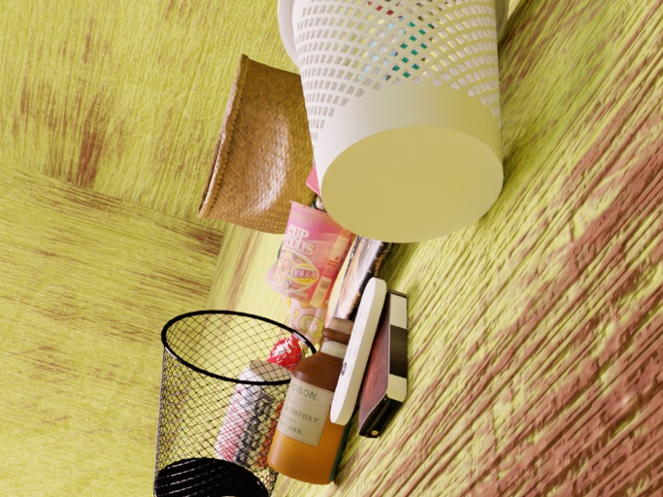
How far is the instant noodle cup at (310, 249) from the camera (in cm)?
105.6
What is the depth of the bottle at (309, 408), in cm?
86.5
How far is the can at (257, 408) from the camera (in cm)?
118.9
